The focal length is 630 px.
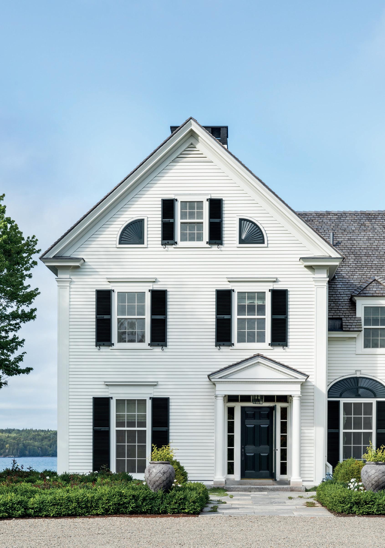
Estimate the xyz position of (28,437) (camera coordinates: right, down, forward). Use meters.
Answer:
(-6.50, 6.49, 24.86)

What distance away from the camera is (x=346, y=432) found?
19.7 metres

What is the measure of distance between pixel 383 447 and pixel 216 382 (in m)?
5.34

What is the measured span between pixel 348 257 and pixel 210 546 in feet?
42.6

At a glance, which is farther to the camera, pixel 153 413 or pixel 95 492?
pixel 153 413

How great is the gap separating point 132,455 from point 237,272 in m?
6.23

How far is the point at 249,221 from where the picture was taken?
19000 millimetres

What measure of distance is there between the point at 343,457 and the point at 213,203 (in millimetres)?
8909

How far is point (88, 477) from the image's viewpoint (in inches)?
634

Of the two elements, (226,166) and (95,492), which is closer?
(95,492)

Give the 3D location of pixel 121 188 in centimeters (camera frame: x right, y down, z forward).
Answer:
(-214, -257, 1888)

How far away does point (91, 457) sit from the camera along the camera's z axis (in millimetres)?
18312

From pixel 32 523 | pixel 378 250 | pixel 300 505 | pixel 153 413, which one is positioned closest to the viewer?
pixel 32 523

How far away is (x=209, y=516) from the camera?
44.8 feet

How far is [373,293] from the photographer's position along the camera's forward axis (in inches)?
784

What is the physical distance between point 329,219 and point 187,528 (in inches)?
557

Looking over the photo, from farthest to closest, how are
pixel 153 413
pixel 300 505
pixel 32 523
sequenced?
1. pixel 153 413
2. pixel 300 505
3. pixel 32 523

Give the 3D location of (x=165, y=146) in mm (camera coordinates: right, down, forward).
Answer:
(-823, -3834, 18875)

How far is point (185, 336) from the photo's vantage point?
1870cm

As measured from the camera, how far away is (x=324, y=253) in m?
18.7

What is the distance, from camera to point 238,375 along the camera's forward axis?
18.1 metres

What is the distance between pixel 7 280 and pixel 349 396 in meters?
12.2

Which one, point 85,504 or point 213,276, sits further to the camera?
point 213,276
